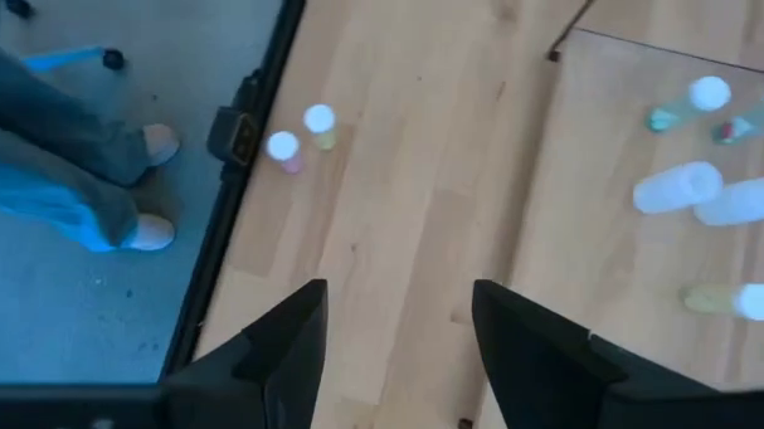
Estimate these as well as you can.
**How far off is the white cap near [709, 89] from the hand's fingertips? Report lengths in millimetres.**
370

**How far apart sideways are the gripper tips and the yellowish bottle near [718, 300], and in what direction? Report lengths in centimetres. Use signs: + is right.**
+27.7

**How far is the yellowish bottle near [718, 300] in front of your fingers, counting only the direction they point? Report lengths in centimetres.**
18.9

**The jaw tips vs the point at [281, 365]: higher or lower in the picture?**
higher

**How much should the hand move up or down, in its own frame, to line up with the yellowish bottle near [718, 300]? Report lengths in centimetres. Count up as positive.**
-11.6

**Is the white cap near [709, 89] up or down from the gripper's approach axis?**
up

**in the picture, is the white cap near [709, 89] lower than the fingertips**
no

